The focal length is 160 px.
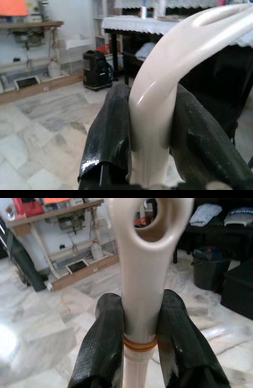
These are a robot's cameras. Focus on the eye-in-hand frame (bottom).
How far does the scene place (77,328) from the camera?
4.066 feet

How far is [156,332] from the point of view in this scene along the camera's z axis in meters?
0.09

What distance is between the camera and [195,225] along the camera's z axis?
1329mm

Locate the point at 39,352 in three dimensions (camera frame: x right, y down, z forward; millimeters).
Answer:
(-608, 426, 1112)

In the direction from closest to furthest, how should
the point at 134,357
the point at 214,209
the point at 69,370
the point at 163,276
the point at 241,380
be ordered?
the point at 163,276
the point at 134,357
the point at 241,380
the point at 69,370
the point at 214,209

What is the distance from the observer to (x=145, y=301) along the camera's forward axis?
75 millimetres

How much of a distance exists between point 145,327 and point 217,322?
3.768 feet

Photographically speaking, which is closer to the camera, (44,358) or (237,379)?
(237,379)

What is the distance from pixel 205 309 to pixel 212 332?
220 millimetres

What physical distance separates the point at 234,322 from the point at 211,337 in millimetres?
202

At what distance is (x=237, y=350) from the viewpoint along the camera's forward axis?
893mm

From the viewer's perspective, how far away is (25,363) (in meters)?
1.06

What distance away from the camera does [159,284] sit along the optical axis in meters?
0.07

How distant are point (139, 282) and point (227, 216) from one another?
4.834 ft

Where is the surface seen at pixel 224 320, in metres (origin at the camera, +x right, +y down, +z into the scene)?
(0.643, 0.189, 1.060)

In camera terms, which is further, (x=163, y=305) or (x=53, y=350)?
(x=53, y=350)

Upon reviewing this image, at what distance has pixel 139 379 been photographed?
126 millimetres

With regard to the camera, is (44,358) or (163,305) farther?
(44,358)

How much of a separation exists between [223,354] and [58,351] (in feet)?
3.38

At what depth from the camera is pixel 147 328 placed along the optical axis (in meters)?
0.09

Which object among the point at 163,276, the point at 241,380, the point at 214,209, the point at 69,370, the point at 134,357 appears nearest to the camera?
the point at 163,276

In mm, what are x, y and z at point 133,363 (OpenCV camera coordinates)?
(4, 48, 107)
